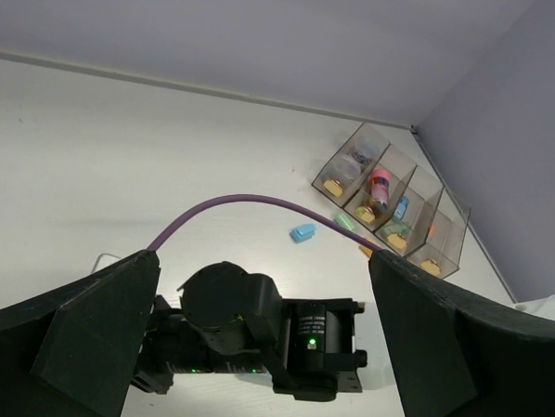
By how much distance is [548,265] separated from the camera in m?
0.78

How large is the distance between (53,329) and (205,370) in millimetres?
271

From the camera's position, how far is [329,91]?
2.899 ft

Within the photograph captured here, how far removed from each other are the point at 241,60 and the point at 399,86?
0.42m

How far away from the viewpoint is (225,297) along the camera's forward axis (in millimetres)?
270

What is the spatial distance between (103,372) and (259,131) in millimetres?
688

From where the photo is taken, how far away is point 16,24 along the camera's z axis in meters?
0.59

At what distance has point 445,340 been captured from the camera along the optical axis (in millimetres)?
84

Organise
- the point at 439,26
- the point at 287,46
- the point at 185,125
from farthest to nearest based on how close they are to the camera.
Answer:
the point at 439,26
the point at 287,46
the point at 185,125

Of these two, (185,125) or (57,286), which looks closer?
(57,286)

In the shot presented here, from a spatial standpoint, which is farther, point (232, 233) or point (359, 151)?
point (359, 151)

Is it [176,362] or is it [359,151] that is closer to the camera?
[176,362]

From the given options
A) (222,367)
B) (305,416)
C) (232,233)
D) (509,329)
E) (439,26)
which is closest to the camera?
(509,329)

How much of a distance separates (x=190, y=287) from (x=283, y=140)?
0.54m

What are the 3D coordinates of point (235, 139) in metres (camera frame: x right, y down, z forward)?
(-0.083, -0.134, 0.714)

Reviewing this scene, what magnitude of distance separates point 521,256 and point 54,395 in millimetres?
967

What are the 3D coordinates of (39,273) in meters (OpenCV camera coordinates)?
(-0.288, 0.079, 0.433)

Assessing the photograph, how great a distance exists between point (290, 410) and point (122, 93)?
0.59 m

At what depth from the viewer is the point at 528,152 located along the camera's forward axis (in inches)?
32.25

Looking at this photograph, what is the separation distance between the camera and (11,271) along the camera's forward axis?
0.42 m

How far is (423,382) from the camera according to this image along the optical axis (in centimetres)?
9.7

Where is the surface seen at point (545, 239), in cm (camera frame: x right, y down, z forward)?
(58.5, 6.7, 78.4)

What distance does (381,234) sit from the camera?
0.71m
